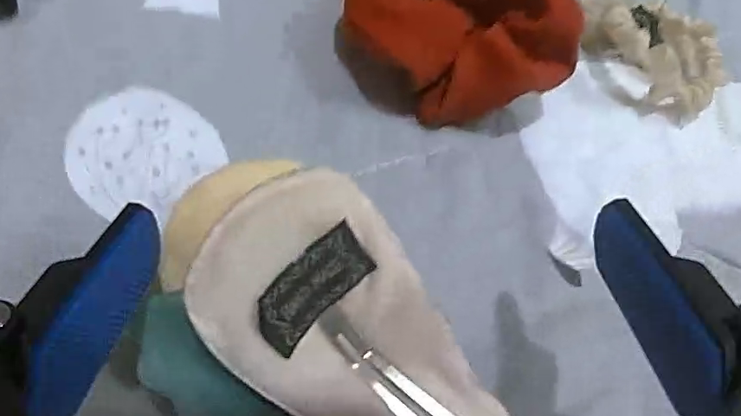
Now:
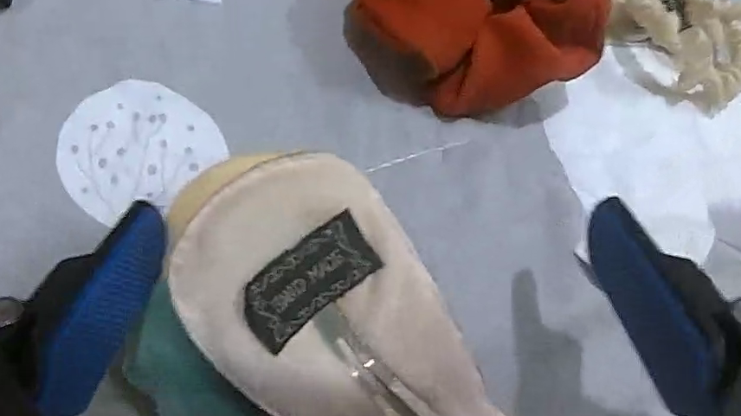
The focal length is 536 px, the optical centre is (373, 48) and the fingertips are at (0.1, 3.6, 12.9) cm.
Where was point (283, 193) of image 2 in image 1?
[288, 209]
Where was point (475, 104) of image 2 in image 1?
[456, 114]
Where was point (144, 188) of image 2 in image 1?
[148, 189]
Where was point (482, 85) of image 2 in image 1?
[462, 97]
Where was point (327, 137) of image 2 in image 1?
[322, 145]
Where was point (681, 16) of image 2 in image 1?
[652, 33]
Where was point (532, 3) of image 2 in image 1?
[510, 21]
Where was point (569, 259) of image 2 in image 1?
[544, 261]
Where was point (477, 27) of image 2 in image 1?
[458, 43]
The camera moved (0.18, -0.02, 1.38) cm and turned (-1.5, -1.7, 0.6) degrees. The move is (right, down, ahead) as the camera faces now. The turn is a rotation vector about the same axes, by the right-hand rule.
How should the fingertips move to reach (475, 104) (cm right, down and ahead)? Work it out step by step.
Match in image 1: (456, 114)
Lens distortion: small
Without the rotation = (456, 114) rotated by (1.5, 1.7, -0.6) degrees = (473, 99)
Parallax in y = 99 - 104 = -5 px, too small to triangulate
Depth ≈ 17.5 cm
Right of the camera = (x - centre x) * depth / focal length = (475 - 373) * 17.5 / 536 = 3.3 cm
Down from the camera = (y - centre y) * depth / focal length = (104 - 48) * 17.5 / 536 = 1.8 cm
From the fingertips = (right, down, depth) - fingertips = (3.3, 1.8, 17.5) - (0.1, 3.6, 12.9) = (3.2, -1.8, 4.6) cm
Would closing now pinch that exact spot? no
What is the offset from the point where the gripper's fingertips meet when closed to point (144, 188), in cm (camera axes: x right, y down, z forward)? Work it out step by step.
Match in image 1: (148, 189)
Lens distortion: large, but it has little effect on this depth
Without the rotation = (148, 189) rotated by (1.5, 1.7, -0.6) degrees = (169, 175)
Parallax in x = 169 - 144 = 25 px
Pixels from centre = 169 - 373 = -204 px
Depth = (focal length * move right - pixels from centre * move ahead) / parallax = (536 * 0.18 - (-204) * 1.38) / 25 = (96.48 - (-281.52)) / 25 = 378 / 25 = 15.1 cm
Right of the camera ≈ -7.1 cm
Down from the camera ≈ 4.3 cm
From the fingertips = (right, down, depth) - fingertips = (-7.1, 4.3, 15.1) - (0.1, 3.6, 12.9) = (-7.2, 0.7, 2.2) cm
Would closing now pinch that exact spot? no
